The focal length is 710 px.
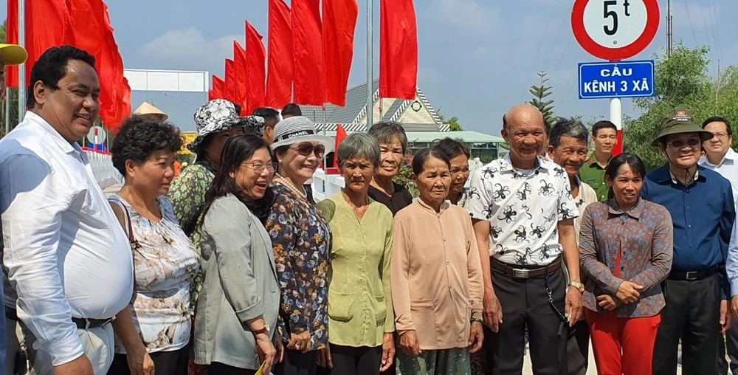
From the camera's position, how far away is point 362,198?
4.21m

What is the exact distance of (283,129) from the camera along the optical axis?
13.2 feet

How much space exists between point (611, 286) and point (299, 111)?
14.6 ft

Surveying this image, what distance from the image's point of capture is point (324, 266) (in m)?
3.81

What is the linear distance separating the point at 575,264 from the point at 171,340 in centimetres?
260

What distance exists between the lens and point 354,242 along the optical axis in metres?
4.00

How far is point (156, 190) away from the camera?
3359 millimetres

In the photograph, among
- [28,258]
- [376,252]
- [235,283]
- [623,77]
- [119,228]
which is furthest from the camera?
[623,77]

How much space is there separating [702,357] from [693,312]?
332mm

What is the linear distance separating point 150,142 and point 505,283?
93.5 inches

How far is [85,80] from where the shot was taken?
107 inches

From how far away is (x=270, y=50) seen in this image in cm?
1598

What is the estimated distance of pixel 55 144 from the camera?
2594 mm

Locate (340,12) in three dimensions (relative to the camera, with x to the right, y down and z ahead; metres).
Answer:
(-0.47, -2.90, 11.83)

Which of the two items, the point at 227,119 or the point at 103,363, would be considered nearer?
the point at 103,363

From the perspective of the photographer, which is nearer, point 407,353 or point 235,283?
point 235,283

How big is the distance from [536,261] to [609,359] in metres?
0.85

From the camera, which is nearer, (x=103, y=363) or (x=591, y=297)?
(x=103, y=363)

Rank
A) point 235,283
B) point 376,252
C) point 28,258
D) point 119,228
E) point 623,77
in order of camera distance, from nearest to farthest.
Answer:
point 28,258 → point 119,228 → point 235,283 → point 376,252 → point 623,77

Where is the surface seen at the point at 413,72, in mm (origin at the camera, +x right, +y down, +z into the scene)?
(681, -1751, 10883)

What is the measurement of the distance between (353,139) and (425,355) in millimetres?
1356

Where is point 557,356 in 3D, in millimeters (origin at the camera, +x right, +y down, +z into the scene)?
(1213, 1085, 4586)

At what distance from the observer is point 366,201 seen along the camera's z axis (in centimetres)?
424
